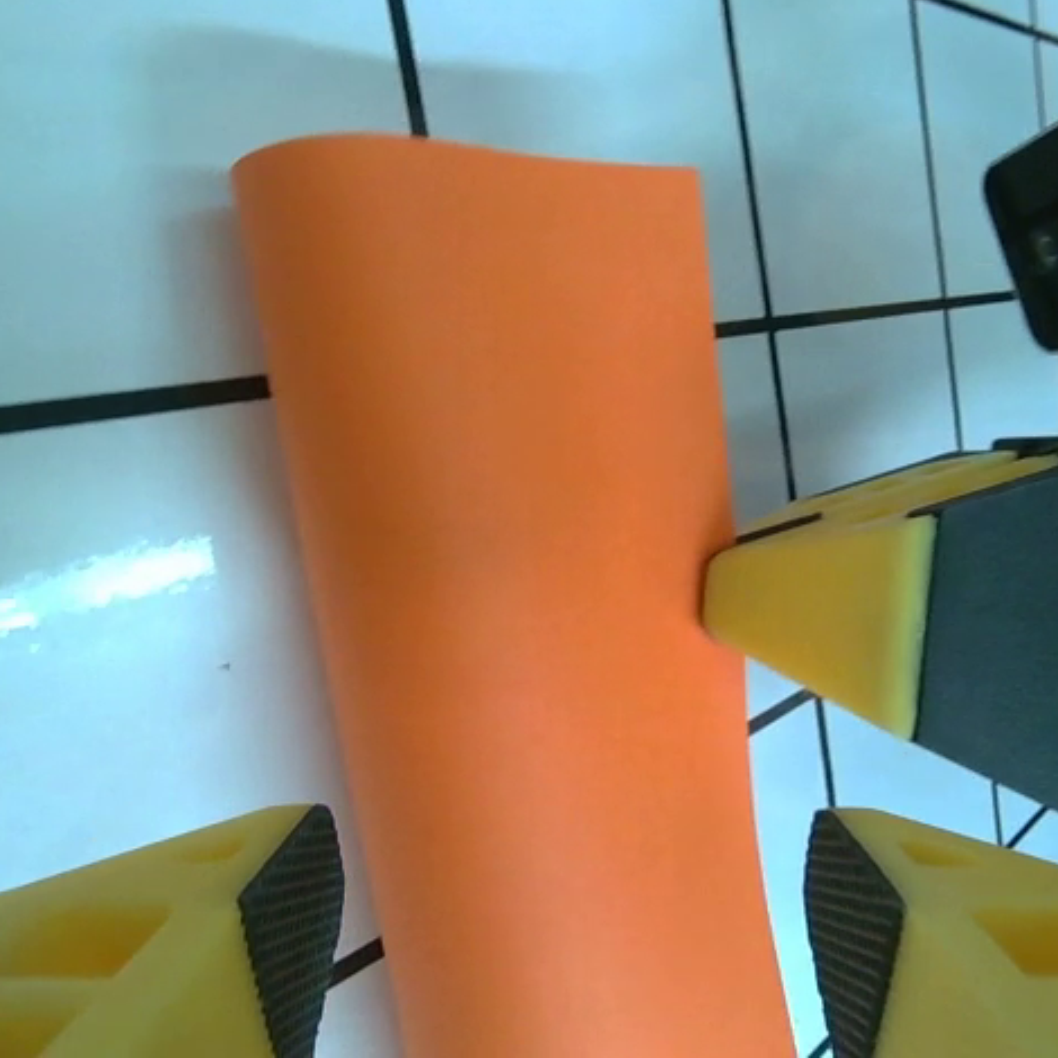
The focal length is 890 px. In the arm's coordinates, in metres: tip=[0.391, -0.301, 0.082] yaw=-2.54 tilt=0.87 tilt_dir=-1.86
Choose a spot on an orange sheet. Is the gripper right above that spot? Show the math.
Orange sheet: at (487, 320)
Where the gripper would land: (281, 745)
Offset right in the image ≈ 0.018 m
Offset up in the image ≈ 0.068 m
Image right, in the arm's axes = (cos(yaw), sin(yaw)) = (cos(-2.54), sin(-2.54)) = (-0.824, -0.566)
Image up, in the arm's axes = (-sin(yaw), cos(yaw)) = (0.566, -0.824)
Move = offset right × image right + offset up × image up = 0.018 × (-0.824, -0.566) + 0.068 × (0.566, -0.824) = (0.024, -0.066) m
Target = tip + move = (0.391, -0.301) + (0.024, -0.066) = (0.415, -0.367) m
Length of the move = √(0.024² + (-0.066)²) = 0.070 m
Lined up (within 0.02 m)? 0.070 ≥ 0.02, so no
